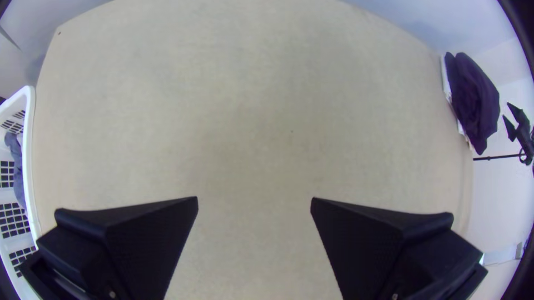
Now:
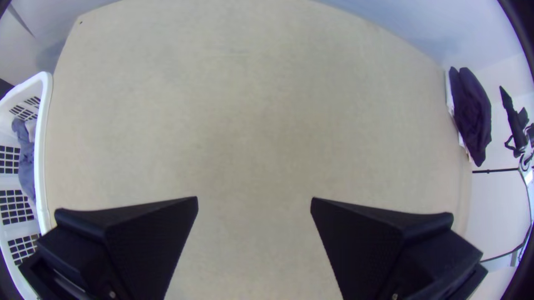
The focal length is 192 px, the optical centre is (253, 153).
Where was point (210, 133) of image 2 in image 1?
[195, 133]
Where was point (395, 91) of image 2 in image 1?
[391, 81]
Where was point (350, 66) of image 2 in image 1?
[342, 57]
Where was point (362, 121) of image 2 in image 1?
[356, 114]
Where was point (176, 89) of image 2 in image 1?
[161, 90]
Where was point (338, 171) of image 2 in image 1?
[331, 167]
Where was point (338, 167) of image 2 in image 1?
[331, 163]
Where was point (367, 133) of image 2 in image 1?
[362, 126]
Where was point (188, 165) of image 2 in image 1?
[174, 165]
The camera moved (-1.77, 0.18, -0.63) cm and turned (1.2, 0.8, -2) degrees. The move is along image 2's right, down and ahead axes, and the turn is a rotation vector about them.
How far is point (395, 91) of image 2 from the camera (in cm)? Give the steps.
Match in image 1: (391, 81)
Lens distortion: too large to triangulate
Depth by eye ≈ 26.9 cm
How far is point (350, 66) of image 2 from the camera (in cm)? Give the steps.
Match in image 1: (342, 57)
Lens distortion: too large to triangulate
Depth by eye ≈ 25.0 cm
